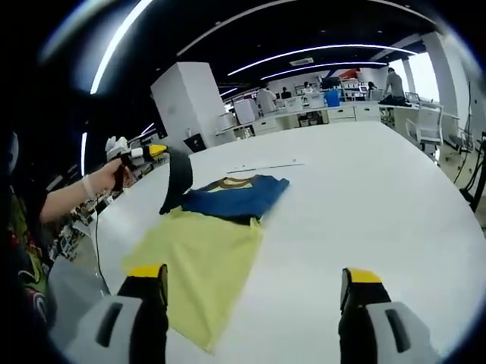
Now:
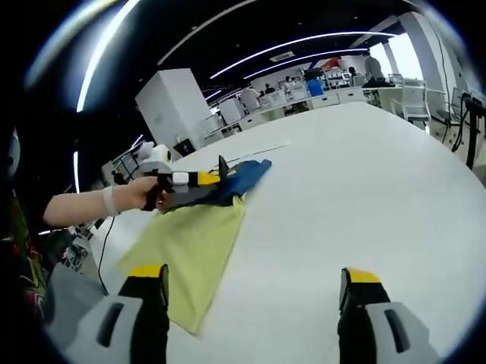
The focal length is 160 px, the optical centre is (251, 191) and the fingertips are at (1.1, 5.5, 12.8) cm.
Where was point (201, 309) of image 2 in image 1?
[217, 331]
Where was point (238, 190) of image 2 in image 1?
[256, 212]
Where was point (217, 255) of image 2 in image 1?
[233, 277]
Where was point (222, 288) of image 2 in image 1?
[237, 311]
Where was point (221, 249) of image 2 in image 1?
[237, 272]
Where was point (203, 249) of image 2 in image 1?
[218, 267]
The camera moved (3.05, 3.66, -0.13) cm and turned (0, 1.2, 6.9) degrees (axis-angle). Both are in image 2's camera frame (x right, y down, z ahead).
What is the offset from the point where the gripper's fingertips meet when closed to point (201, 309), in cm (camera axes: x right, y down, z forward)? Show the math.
Same point in image 1: (217, 331)
Lens distortion: too large to triangulate
Depth ≈ 13.2 cm
Right of the camera ≈ -5.4 cm
Down from the camera ≈ 12.7 cm
From the fingertips = (right, down, depth) - fingertips = (-5.4, 12.7, 13.2) - (1.1, 5.5, 12.8) = (-6.5, 7.2, 0.4) cm
If I closed now, would that point be between the fingertips? no
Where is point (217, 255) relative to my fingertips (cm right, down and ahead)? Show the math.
Same point in image 1: (233, 277)
Lens distortion: too large to triangulate
Depth ≈ 19.7 cm
Right of the camera ≈ -4.5 cm
Down from the camera ≈ 8.5 cm
From the fingertips = (right, down, depth) - fingertips = (-4.5, 8.5, 19.7) - (1.1, 5.5, 12.8) = (-5.6, 3.0, 6.9) cm
If I closed now, would that point be between the fingertips? no
